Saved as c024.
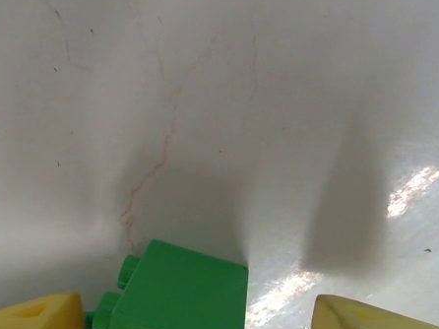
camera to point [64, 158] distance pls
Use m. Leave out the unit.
0.103
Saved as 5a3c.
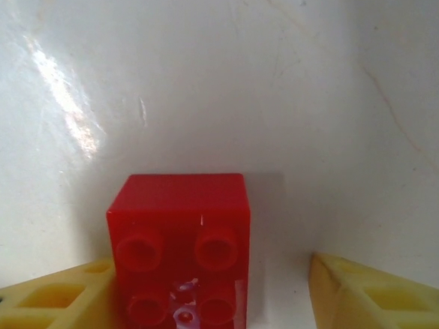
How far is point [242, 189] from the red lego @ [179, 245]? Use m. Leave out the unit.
0.020
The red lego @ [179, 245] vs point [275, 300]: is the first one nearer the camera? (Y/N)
Y
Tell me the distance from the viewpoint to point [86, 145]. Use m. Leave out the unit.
0.076
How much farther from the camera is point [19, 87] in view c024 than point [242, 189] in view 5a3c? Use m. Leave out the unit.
0.027
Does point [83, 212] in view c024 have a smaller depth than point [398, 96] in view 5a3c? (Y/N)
N
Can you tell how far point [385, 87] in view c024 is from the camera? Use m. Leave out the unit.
0.088
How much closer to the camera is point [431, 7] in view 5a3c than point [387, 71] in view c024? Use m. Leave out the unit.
0.022
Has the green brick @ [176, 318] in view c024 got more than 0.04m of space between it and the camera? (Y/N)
Y
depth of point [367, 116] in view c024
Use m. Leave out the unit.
0.091
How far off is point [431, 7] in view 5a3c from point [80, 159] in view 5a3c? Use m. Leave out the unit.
0.092
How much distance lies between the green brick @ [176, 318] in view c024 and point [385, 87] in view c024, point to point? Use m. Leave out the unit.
0.068
